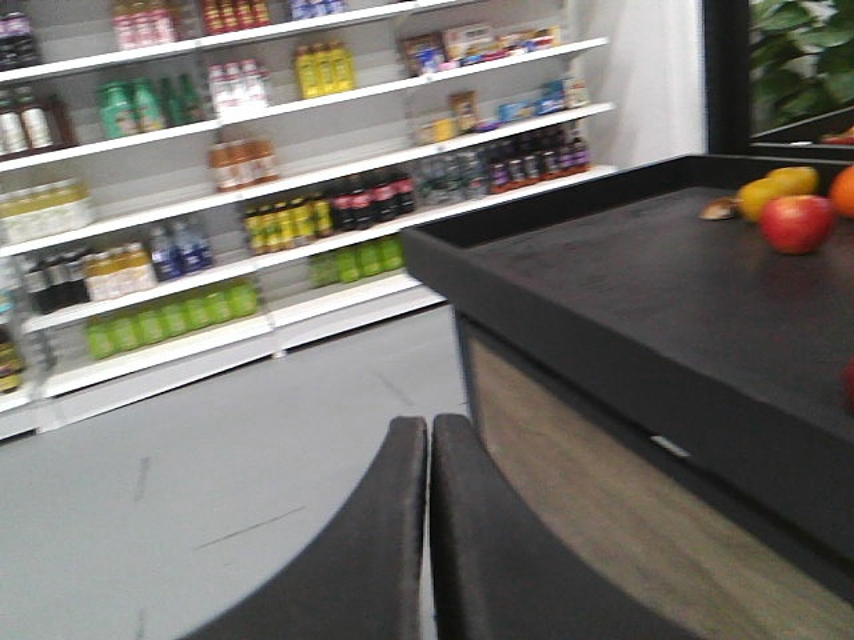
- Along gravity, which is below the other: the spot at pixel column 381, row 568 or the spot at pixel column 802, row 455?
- The spot at pixel column 802, row 455
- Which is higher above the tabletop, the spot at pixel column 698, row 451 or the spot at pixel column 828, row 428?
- The spot at pixel column 828, row 428
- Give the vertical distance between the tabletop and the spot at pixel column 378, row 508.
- Around 12.5 inches
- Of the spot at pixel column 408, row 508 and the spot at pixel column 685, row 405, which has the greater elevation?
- The spot at pixel column 408, row 508
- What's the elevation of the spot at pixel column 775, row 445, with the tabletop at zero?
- Around 2.0 inches
